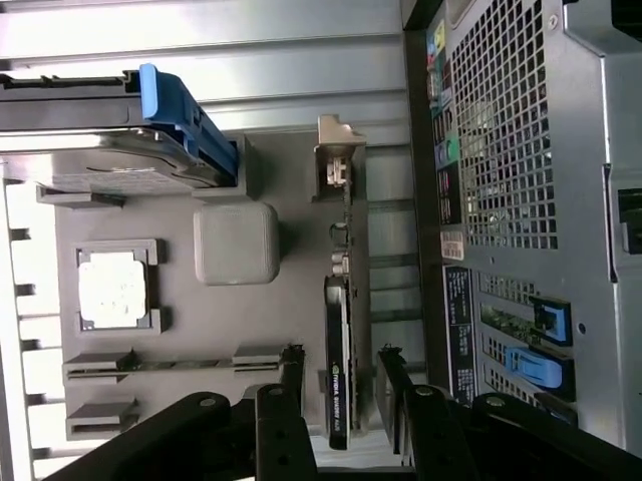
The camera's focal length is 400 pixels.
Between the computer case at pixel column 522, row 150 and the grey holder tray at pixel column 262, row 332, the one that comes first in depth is the computer case.
